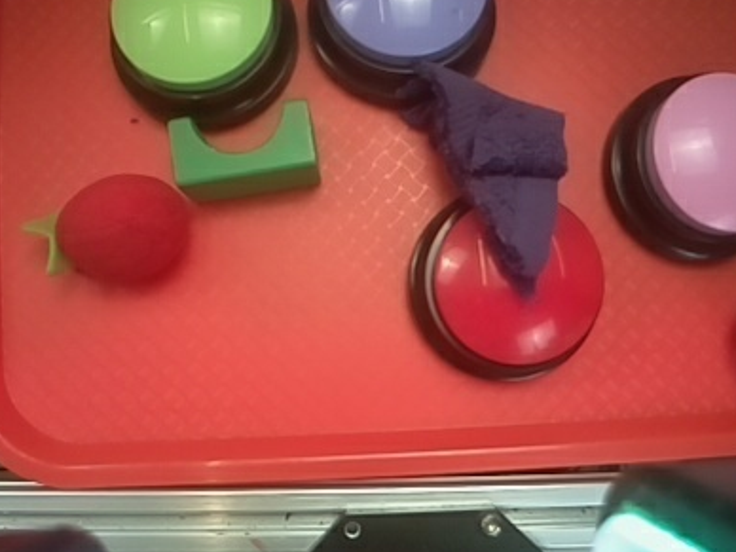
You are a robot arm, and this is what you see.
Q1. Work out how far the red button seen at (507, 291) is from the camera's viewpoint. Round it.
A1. Depth: 0.25 m.

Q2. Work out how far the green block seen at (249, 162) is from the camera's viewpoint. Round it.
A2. Depth: 0.26 m.

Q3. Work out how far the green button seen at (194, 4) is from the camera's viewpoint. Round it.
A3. Depth: 0.26 m.

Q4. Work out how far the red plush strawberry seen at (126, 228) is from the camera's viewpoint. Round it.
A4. Depth: 0.25 m.

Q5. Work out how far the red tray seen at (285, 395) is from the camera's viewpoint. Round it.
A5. Depth: 0.28 m.

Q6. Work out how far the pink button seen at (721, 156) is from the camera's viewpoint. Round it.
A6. Depth: 0.26 m.

